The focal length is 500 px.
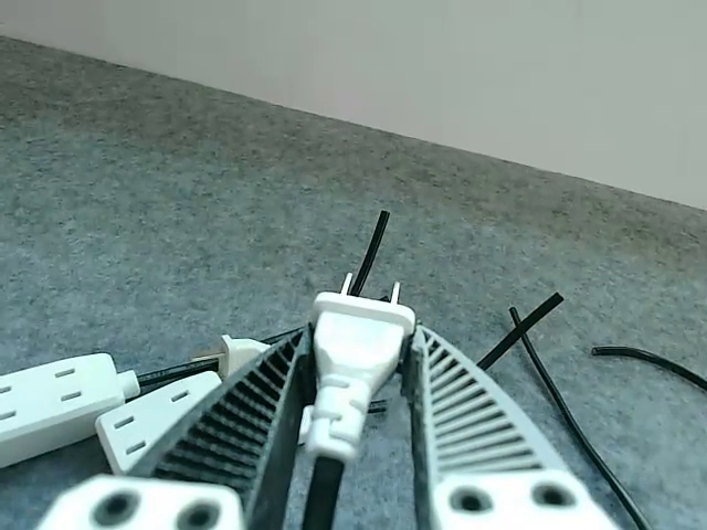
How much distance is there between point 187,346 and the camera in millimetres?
248

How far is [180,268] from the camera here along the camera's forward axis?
0.286 meters

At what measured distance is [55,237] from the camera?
285 millimetres

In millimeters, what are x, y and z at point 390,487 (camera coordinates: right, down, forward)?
(16, 96, 215)

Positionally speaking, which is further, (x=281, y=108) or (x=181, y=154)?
(x=281, y=108)

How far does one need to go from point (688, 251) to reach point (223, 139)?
0.386 metres

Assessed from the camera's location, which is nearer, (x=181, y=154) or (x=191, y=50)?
(x=181, y=154)

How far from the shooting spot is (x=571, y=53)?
392mm

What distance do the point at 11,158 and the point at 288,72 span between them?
0.225 meters

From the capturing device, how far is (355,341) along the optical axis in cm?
12.2

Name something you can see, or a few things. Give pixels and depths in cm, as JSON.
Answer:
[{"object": "white two-prong plug", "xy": [350, 356], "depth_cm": 11.9}]

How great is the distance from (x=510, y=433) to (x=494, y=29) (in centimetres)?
37.9

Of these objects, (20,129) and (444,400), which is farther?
(20,129)

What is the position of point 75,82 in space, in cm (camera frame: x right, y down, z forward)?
(-23.4, -15.4, 42.1)

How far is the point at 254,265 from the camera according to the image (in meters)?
0.299

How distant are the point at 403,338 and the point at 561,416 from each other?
0.177 metres

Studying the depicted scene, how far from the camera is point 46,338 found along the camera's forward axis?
23.7 centimetres

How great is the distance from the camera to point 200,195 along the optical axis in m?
0.338
